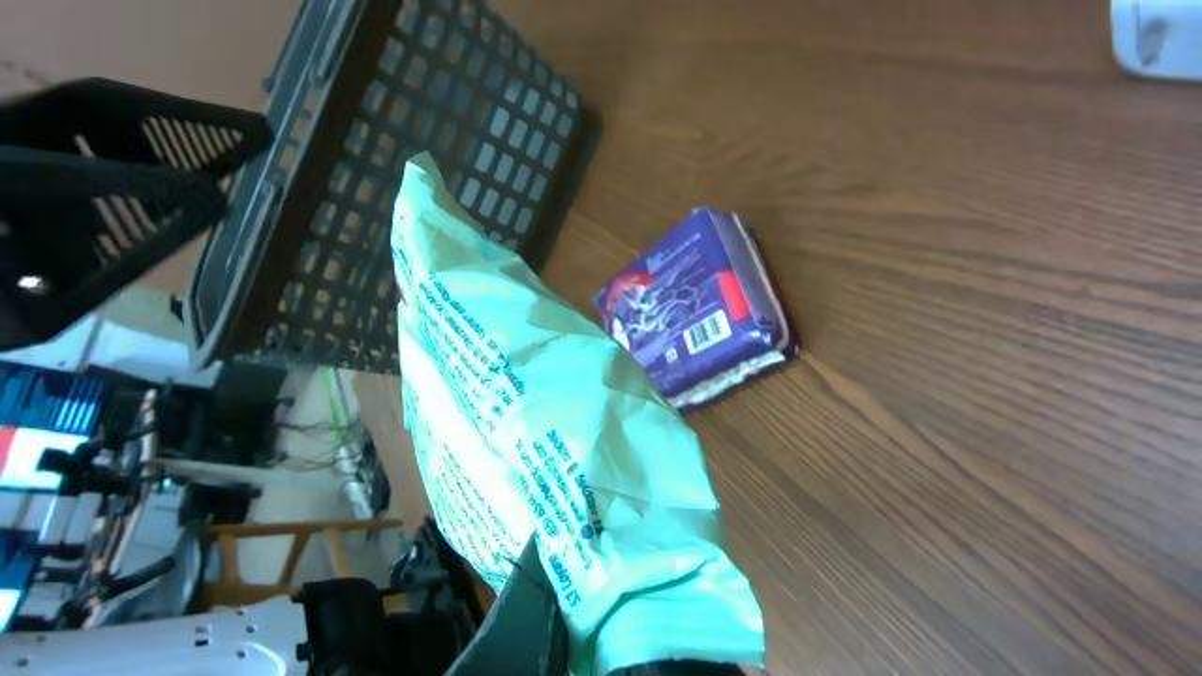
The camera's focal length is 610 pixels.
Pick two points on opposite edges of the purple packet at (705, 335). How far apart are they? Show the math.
True span ≈ 12.3 cm
Edge pixels: (657, 243), (733, 387)
Span in pixels = √((733 − 657)² + (387 − 243)²) = 163 px
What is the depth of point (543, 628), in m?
0.064
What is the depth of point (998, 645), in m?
0.290
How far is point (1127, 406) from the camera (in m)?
0.282
